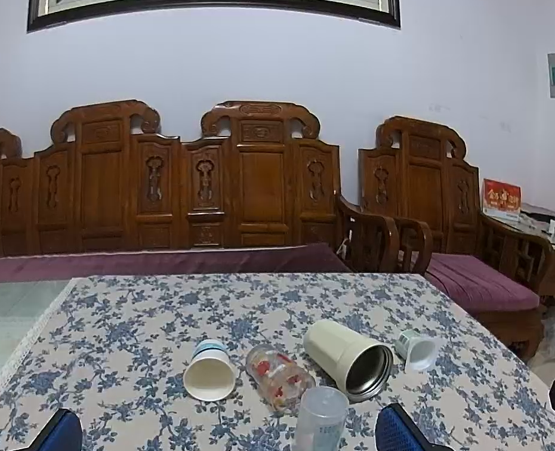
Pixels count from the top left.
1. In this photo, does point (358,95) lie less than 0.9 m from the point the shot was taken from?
No
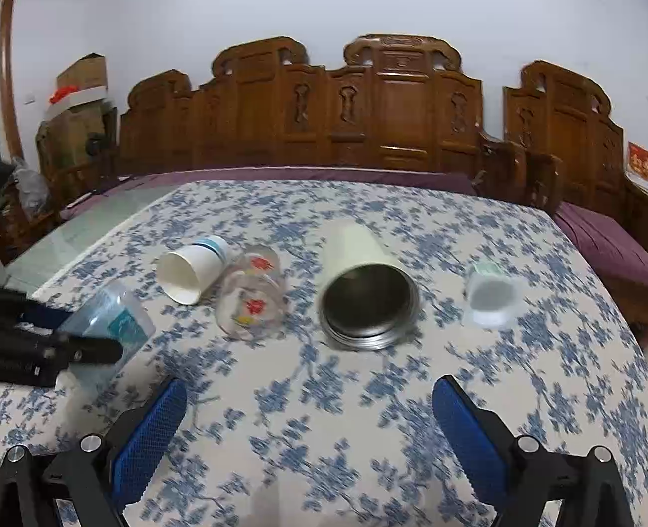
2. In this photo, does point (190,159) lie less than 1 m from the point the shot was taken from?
No
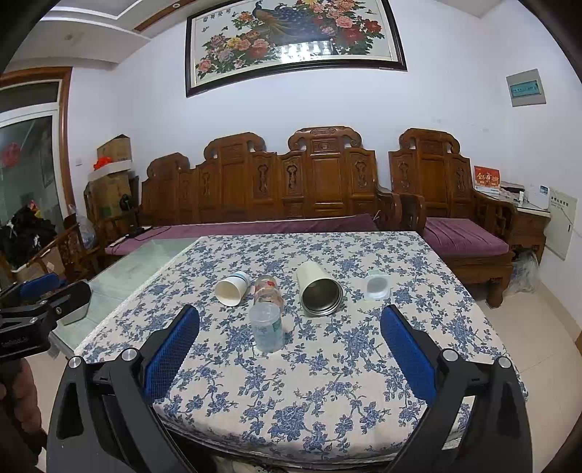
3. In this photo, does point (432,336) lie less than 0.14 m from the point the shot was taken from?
No
